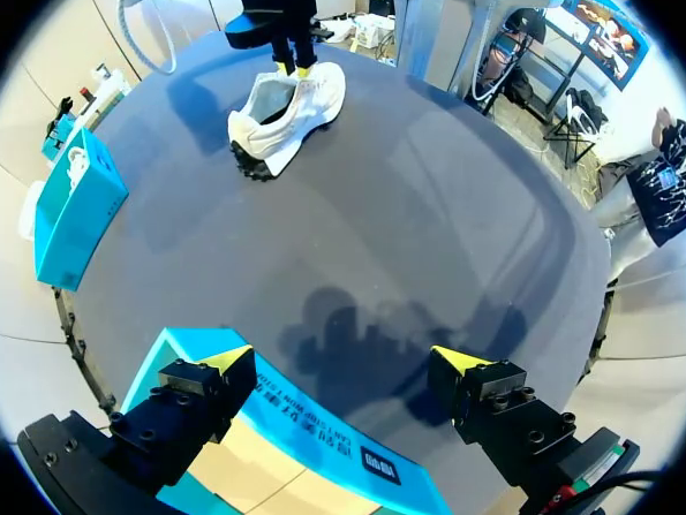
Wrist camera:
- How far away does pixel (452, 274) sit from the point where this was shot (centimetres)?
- Pixel (452, 274) sits about 32.7 cm away.
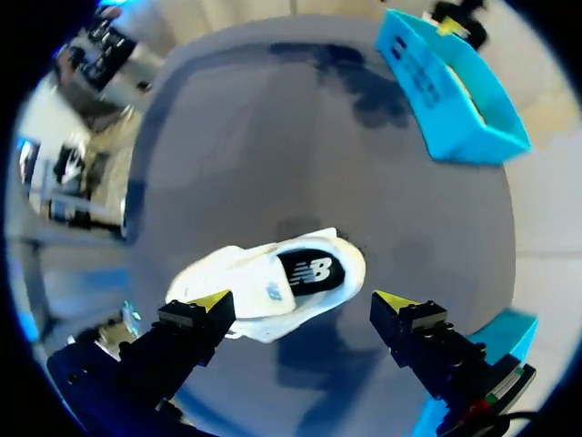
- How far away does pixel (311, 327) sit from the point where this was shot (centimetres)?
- Pixel (311, 327) sits about 27.0 cm away.
